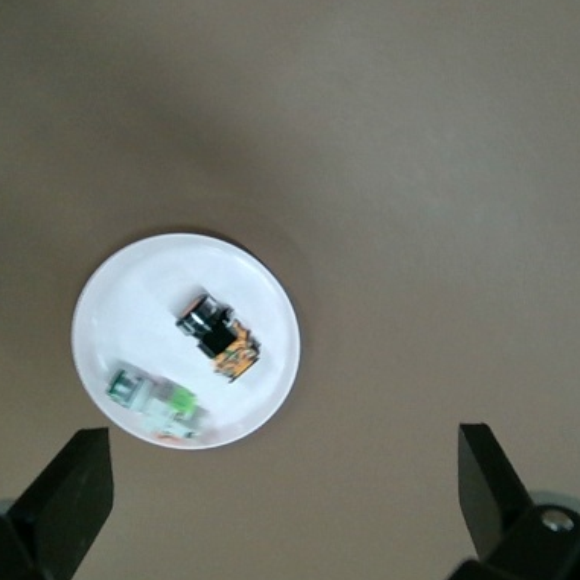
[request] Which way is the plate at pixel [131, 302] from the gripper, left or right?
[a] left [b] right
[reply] [a]
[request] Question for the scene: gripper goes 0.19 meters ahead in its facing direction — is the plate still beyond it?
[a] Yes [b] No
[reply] [a]
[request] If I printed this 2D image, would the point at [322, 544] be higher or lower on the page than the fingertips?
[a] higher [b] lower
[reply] [b]
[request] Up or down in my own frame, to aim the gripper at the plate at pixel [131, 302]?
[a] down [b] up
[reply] [a]
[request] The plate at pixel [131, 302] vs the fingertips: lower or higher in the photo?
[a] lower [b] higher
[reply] [b]
